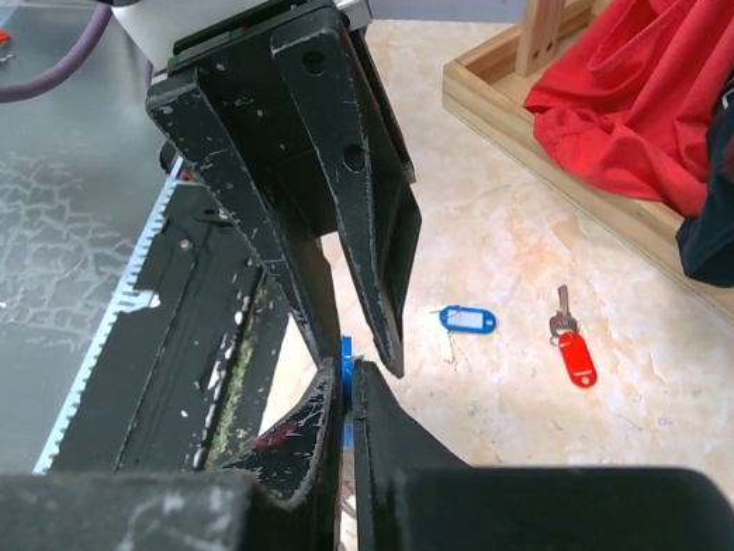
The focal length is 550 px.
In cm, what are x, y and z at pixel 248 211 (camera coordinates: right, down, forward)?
(-4.2, -2.3, 19.8)

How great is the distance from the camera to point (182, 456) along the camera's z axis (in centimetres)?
42.4

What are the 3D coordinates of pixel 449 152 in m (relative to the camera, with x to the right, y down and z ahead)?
(0.086, -0.129, 0.585)

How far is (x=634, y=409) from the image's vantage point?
42.1cm

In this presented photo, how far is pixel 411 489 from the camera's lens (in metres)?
0.037

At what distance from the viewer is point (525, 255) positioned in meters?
0.507

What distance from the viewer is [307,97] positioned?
0.176m

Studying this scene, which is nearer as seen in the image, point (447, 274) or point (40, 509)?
point (40, 509)

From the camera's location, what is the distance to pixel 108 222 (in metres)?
0.557

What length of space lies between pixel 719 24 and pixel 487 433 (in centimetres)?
35.4

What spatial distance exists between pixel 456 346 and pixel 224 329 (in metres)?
0.203

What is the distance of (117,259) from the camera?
1.743 feet

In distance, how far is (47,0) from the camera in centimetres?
79.4

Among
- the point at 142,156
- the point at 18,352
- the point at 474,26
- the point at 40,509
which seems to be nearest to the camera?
the point at 40,509

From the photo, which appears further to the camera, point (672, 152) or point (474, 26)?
point (474, 26)

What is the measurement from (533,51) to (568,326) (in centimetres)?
32.8

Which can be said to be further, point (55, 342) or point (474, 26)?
point (474, 26)

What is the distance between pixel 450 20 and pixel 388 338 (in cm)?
69.5

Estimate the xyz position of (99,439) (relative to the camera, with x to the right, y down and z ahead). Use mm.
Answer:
(-213, 130, 431)

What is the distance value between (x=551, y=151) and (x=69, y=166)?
0.503 meters

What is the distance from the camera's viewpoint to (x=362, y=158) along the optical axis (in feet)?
0.624

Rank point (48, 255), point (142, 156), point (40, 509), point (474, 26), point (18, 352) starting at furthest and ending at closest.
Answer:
point (474, 26) → point (142, 156) → point (48, 255) → point (18, 352) → point (40, 509)

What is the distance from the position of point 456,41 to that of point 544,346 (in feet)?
1.379
